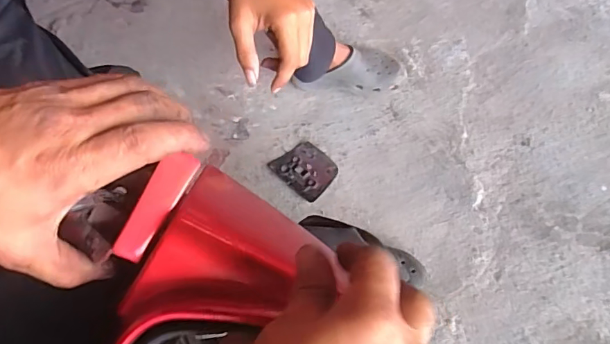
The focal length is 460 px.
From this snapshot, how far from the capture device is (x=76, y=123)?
0.797ft

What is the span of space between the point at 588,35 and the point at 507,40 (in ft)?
0.62

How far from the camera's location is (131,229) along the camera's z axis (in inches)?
10.33

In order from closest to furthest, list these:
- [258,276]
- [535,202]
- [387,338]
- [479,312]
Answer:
[387,338] < [258,276] < [479,312] < [535,202]

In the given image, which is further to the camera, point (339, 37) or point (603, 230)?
point (339, 37)

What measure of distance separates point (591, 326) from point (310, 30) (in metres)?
0.72

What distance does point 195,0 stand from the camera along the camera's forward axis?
1.16 meters

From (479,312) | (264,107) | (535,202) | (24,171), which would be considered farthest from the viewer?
(264,107)

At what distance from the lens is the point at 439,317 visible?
811 mm

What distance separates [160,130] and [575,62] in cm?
108.2

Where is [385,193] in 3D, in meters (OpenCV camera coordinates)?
(0.167, 0.046, 0.955)

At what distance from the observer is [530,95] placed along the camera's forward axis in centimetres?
102.6

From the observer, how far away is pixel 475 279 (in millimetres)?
855

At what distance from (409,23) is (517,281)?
2.139ft

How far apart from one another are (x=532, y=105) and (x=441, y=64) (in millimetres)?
221

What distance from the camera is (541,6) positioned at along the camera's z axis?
112.2cm

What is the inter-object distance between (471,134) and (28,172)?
91.9cm

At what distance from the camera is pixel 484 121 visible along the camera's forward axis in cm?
100.9

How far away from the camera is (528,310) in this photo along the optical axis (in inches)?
32.59

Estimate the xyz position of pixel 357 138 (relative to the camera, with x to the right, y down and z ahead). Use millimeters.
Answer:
(115, -74, 1006)

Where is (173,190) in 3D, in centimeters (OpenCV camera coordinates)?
(-7.8, 1.1, 27.1)

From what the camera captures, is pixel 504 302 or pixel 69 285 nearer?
pixel 69 285

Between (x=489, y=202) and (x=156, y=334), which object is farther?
(x=489, y=202)
